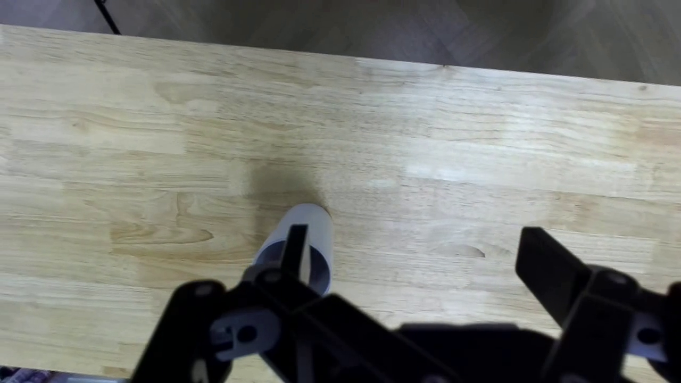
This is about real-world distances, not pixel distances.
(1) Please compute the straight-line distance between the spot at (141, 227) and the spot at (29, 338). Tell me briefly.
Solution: Estimated: 11.2 inches.
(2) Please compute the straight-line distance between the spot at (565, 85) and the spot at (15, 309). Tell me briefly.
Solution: Estimated: 32.7 inches.
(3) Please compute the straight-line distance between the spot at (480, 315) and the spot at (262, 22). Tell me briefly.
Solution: Estimated: 37.7 inches.
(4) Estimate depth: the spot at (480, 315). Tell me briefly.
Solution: Somewhere near 21.9 inches.
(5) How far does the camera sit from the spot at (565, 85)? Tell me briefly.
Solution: Depth: 18.0 inches.
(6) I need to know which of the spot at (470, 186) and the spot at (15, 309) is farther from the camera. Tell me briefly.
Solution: The spot at (15, 309), it's more distant.
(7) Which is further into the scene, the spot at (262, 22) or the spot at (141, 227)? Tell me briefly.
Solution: The more distant is the spot at (262, 22).
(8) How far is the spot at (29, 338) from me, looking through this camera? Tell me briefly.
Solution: About 24.1 inches from the camera.
